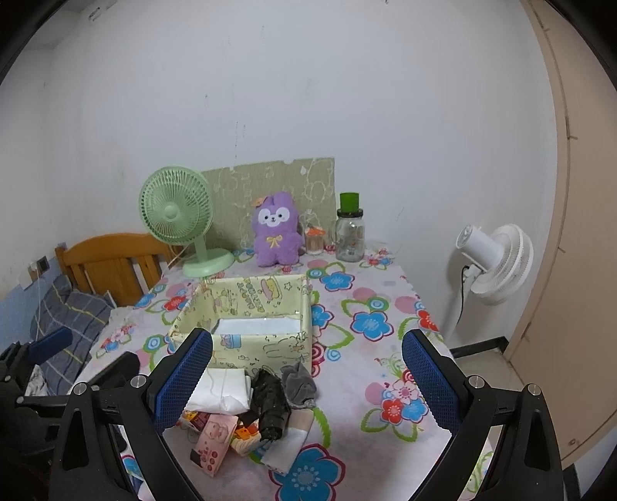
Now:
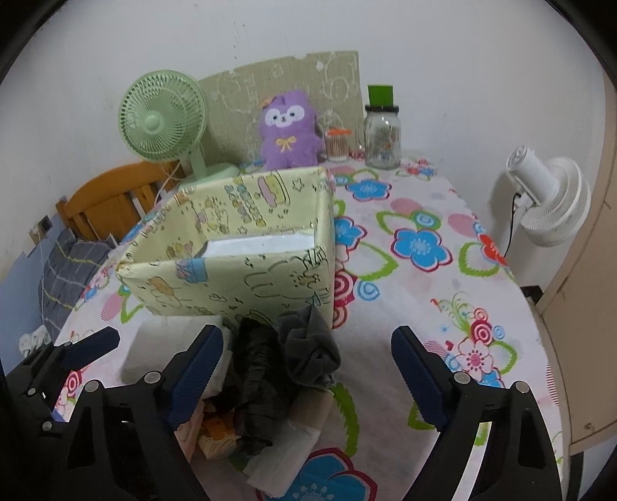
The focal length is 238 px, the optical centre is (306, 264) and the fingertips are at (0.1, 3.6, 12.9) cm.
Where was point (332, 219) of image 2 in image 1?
[310, 312]
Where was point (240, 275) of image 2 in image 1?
[261, 345]
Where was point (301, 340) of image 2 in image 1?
[295, 378]
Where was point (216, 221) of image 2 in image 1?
[228, 306]
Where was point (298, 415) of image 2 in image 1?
[293, 423]
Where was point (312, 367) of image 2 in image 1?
[301, 393]
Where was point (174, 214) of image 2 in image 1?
[200, 299]
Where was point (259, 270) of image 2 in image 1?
[272, 342]
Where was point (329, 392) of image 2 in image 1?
[311, 411]
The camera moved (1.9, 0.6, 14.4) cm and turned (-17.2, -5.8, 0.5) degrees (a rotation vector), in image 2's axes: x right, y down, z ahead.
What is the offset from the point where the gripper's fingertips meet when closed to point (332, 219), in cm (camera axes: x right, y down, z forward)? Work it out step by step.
In image 1: (310, 312)
Lens distortion: too large to triangulate
Depth by eye ≈ 20.6 cm
Right of the camera = (x - centre x) × depth / focal length = (332 - 306) × 20.6 / 238 = 2.3 cm
Down from the camera = (y - centre y) × depth / focal length = (219 - 264) × 20.6 / 238 = -3.9 cm
Offset = (right, down, depth) - fingertips = (2.3, -3.9, 20.6) - (0.1, 3.6, 12.9) = (2.2, -7.5, 7.7) cm
Between the fingers? no
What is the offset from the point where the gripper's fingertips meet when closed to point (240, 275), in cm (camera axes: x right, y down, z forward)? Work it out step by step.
In image 1: (261, 345)
Lens distortion: small
With the camera's turn undone = (261, 345) rotated by (17.2, 5.8, -0.5) degrees = (288, 270)
Shift in x = 288 - 240 = 48 px
Pixels from centre = 288 - 306 = -18 px
Depth = (focal length × move right - pixels from centre × move ahead) / shift = (238 × 1.9 - (-18) × 14.4) / 48 = (452.2 - (-259.2)) / 48 = 711.4 / 48 = 14.8 cm
Right of the camera = (x - centre x) × depth / focal length = (240 - 306) × 14.8 / 238 = -4.1 cm
Down from the camera = (y - centre y) × depth / focal length = (275 - 264) × 14.8 / 238 = 0.7 cm
Offset = (right, down, depth) - fingertips = (-4.1, 0.7, 14.8) - (0.1, 3.6, 12.9) = (-4.2, -2.9, 1.9) cm
Between the fingers? no
